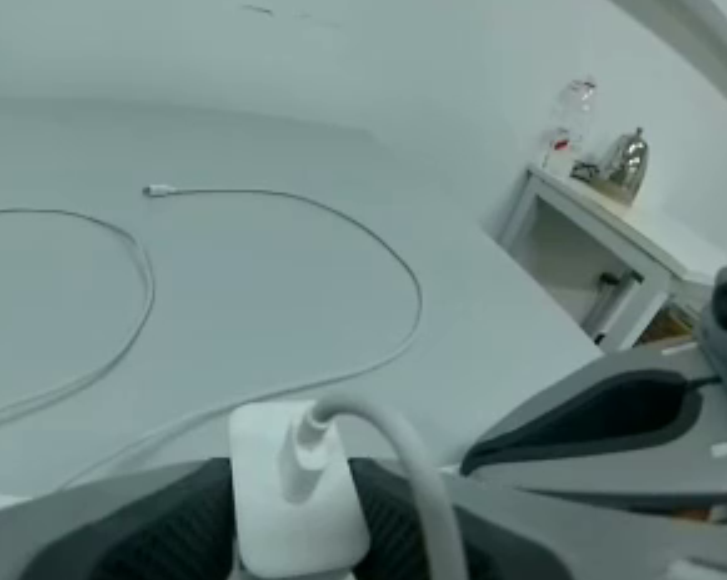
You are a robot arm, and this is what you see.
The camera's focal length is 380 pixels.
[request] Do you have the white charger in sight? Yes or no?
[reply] Yes.
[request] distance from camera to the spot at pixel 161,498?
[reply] Looking through the camera, the spot at pixel 161,498 is about 7.4 centimeters away.
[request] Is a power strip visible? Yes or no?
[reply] No.
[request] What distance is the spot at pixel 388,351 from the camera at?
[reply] From the viewpoint of this photo, the spot at pixel 388,351 is 26.5 centimeters away.
